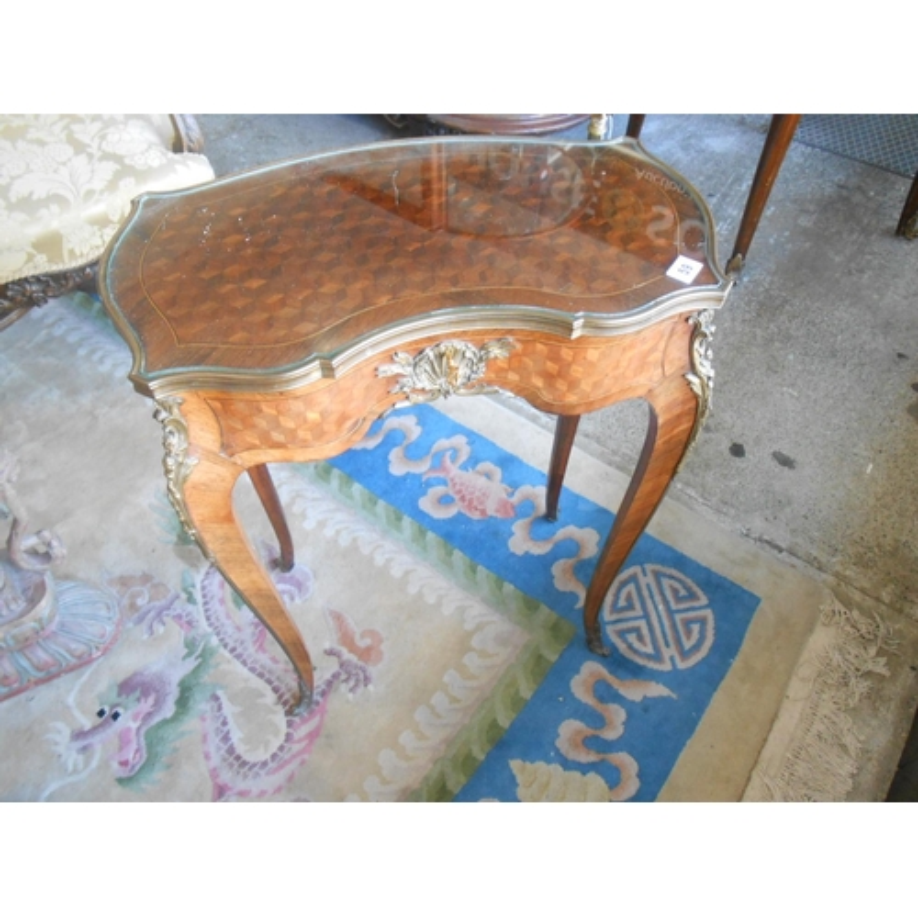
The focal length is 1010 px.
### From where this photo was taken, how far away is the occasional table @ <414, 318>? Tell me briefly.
It's roughly 100.7 cm from the lens.

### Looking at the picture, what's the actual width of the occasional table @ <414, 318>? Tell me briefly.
Around 62.0 cm across.

